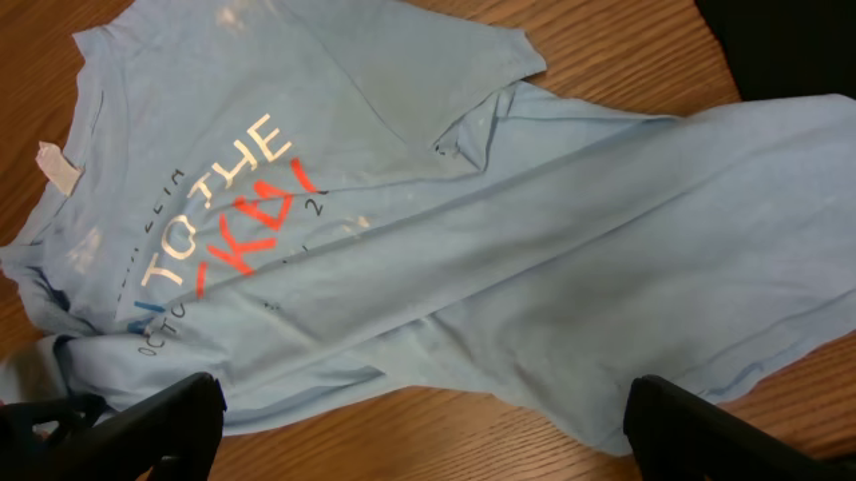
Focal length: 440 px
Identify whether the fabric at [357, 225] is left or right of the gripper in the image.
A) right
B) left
B
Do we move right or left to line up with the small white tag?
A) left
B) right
A
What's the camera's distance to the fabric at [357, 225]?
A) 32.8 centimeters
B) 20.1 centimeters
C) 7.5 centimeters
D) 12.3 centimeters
A
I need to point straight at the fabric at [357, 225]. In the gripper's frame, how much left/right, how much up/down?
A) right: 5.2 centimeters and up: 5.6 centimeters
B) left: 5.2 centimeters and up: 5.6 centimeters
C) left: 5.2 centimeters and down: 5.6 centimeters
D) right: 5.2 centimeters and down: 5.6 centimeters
C
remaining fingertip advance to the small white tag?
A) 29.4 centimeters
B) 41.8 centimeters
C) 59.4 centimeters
A
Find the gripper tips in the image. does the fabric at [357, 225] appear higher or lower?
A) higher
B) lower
A
